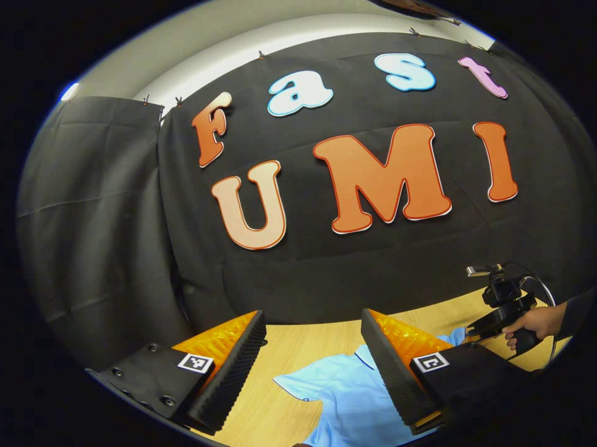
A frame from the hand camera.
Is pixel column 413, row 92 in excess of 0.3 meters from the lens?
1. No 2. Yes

2.

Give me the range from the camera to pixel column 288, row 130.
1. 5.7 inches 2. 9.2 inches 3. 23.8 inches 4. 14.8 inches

3.

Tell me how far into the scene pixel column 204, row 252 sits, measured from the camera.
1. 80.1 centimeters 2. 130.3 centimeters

1.

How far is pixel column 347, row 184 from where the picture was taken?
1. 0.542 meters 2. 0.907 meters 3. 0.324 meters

1.

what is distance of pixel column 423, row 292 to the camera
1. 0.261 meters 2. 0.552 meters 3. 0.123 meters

2.

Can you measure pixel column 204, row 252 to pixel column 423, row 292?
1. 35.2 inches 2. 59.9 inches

1.

